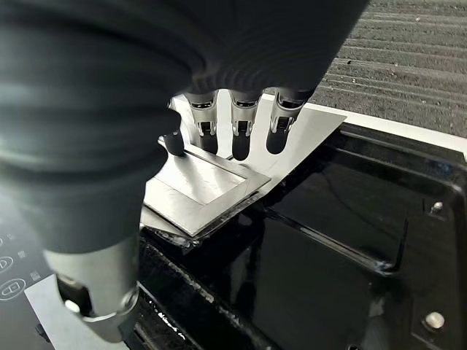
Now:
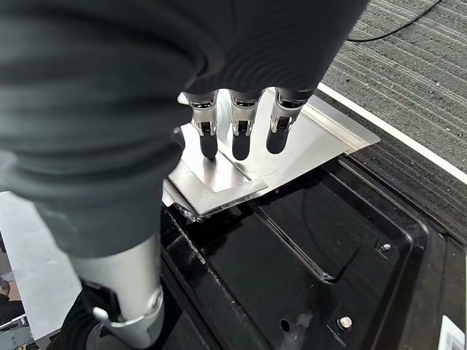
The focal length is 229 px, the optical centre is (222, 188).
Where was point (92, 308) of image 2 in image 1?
on the gripper
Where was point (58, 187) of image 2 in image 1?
on the gripper
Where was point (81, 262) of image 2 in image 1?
on the gripper
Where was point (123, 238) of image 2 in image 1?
on the gripper
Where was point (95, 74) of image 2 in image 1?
on the gripper
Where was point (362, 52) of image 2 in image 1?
hidden
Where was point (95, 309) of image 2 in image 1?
on the gripper
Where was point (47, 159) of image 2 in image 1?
on the gripper
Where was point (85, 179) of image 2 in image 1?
on the gripper
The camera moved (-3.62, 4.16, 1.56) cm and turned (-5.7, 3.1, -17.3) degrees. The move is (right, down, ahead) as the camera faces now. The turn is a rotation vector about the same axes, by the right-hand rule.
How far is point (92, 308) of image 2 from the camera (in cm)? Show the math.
Same point in image 1: it moves with the camera, so can't triangulate
Depth ≈ 9.1 cm
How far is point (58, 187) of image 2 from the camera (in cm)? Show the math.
Same point in image 1: it moves with the camera, so can't triangulate
Depth ≈ 5.5 cm
